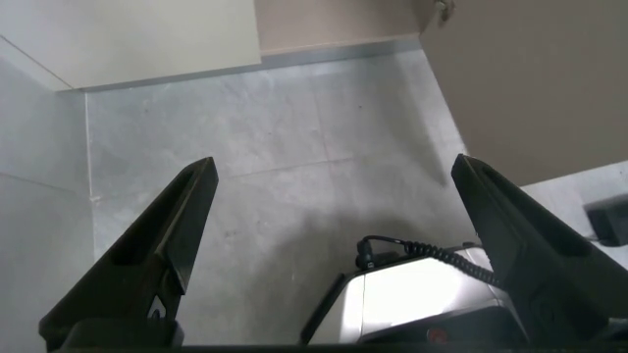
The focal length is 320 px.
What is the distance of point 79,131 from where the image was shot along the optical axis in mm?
699

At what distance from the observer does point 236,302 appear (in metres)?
0.708

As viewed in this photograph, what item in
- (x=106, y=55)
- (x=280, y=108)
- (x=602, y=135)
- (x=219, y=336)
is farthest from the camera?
(x=280, y=108)

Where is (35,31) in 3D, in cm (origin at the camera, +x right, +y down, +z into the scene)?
(-42.7, -22.7, 48.8)

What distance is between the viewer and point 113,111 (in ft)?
2.484

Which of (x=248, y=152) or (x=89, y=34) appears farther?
(x=248, y=152)

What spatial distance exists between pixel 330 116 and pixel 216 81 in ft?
0.976

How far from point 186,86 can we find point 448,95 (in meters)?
0.632

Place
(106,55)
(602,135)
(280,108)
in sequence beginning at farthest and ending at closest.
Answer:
(280,108)
(106,55)
(602,135)

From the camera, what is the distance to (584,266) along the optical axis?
0.255 feet

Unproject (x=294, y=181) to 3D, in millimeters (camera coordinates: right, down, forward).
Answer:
(-42, 7, 773)

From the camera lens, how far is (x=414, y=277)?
49.9 cm

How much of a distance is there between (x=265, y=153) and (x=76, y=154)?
408 millimetres

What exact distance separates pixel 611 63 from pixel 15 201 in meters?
0.907

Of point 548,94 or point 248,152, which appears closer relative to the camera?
point 548,94

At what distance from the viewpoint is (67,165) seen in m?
0.649

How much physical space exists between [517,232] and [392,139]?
0.751m

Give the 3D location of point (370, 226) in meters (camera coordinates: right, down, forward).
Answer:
(0.140, 0.116, 0.769)

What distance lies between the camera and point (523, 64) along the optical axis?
539mm

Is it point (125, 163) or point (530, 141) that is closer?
point (530, 141)

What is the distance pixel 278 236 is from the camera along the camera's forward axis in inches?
29.29

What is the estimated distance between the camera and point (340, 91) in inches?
32.59

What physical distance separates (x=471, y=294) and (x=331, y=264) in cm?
31.9
